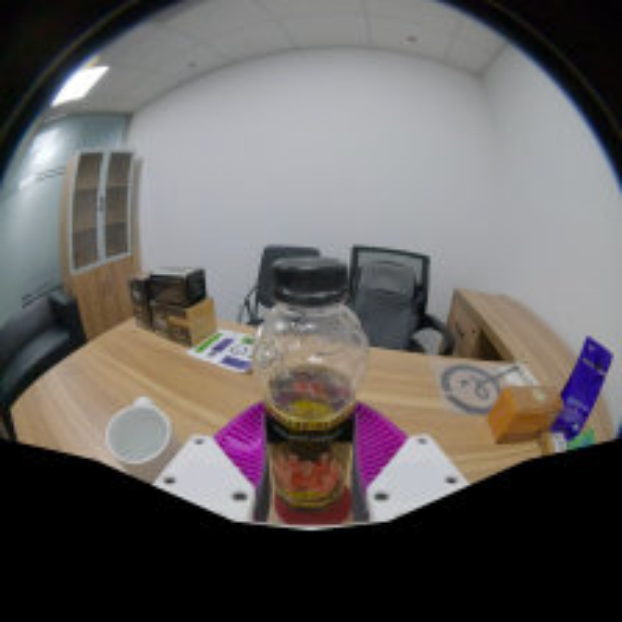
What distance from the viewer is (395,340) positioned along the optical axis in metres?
1.09

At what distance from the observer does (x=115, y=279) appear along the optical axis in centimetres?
175.0

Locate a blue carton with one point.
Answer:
(581,387)

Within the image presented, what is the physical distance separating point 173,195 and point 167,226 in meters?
0.29

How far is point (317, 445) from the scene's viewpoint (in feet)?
0.35

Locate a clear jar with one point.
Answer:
(309,390)

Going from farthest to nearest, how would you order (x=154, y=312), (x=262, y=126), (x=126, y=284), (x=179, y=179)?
1. (x=126, y=284)
2. (x=179, y=179)
3. (x=262, y=126)
4. (x=154, y=312)

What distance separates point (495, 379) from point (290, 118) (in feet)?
6.05

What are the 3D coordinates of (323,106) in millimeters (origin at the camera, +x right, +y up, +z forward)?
(76, 1400, 1223)

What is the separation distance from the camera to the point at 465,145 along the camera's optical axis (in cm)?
107.7

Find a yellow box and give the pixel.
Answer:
[520,415]

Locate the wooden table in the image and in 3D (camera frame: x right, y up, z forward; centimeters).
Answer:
[209, 390], at (-18.2, -14.3, 38.6)

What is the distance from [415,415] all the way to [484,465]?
0.527ft

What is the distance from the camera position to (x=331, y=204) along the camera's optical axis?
148.0 centimetres

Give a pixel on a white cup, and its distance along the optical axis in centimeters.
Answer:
(137,434), 21.0 centimeters

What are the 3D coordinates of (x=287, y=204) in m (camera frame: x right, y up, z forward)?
(-0.172, 0.722, 1.548)

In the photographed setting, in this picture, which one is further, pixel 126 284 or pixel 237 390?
pixel 126 284

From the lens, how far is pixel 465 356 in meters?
0.89

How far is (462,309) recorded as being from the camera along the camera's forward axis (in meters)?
1.02

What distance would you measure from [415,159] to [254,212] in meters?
1.18

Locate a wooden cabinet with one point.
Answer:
(101,223)

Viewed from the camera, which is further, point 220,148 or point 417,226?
point 220,148

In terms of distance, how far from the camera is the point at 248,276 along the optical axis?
5.912 ft
